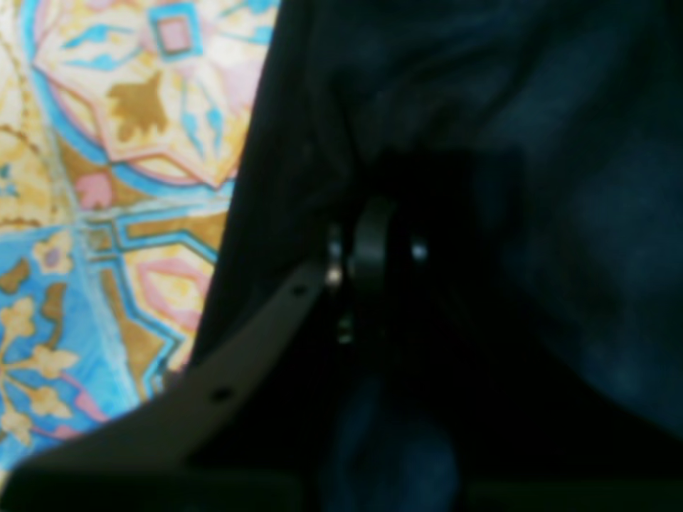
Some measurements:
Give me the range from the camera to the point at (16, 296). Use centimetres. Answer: 14.0 cm.
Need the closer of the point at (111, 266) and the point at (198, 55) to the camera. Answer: The point at (198, 55).
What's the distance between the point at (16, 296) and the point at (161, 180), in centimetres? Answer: 6.5 cm.
